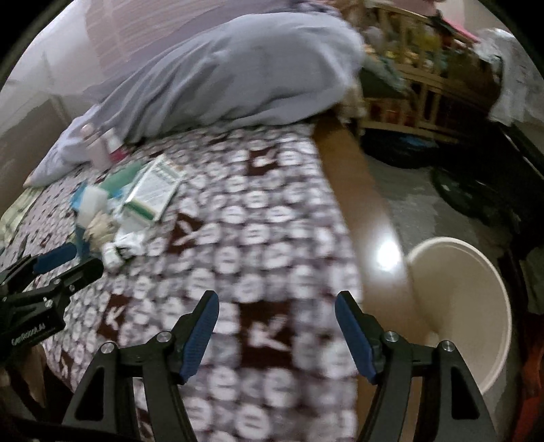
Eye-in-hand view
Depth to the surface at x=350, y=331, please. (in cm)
9.0 centimeters.
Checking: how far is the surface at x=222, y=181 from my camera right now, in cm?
26.3 centimeters.
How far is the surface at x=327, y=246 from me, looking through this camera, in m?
0.161 meters.
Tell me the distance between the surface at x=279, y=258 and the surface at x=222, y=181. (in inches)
5.7 inches.
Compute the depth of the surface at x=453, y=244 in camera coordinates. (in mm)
256 millimeters.
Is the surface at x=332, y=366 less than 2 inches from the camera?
Nope.
